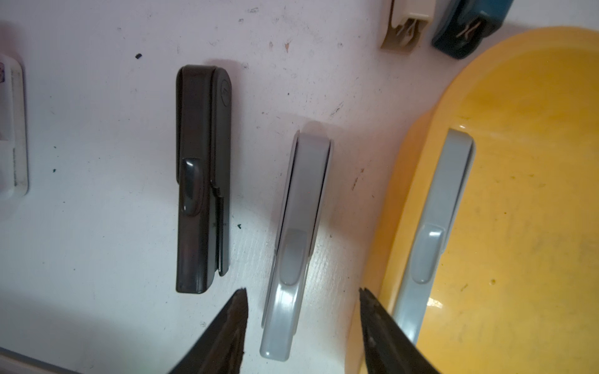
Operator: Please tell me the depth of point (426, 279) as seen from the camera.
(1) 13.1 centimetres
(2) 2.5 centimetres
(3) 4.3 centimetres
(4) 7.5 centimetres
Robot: 1
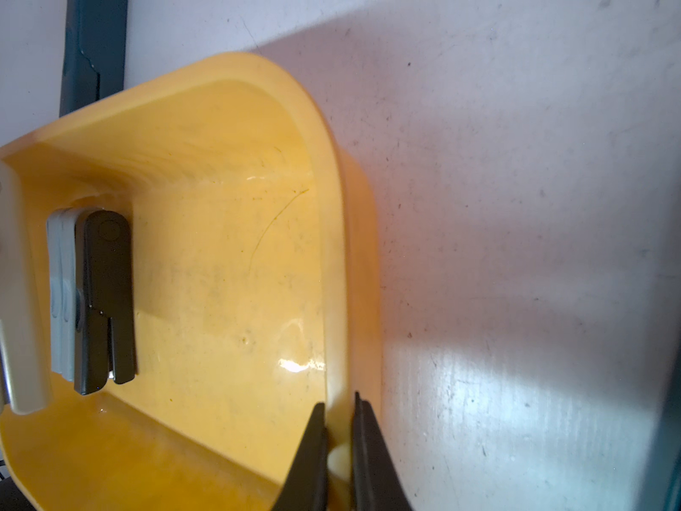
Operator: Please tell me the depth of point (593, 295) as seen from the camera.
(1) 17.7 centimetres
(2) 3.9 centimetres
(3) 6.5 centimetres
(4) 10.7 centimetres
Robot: 4
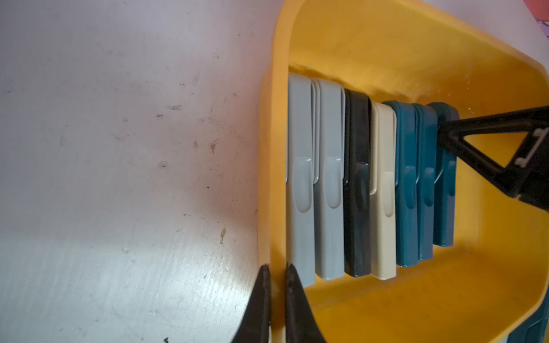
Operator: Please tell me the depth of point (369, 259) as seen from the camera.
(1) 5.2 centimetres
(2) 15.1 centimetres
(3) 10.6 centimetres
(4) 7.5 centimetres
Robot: 2
